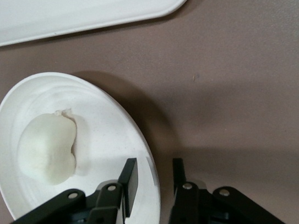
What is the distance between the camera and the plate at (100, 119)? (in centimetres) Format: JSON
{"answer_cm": 19.5}
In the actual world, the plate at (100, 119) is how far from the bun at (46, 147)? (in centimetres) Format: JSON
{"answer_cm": 5.1}
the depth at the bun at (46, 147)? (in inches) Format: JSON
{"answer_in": 7.2}
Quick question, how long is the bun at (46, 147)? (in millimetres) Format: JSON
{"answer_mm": 62}
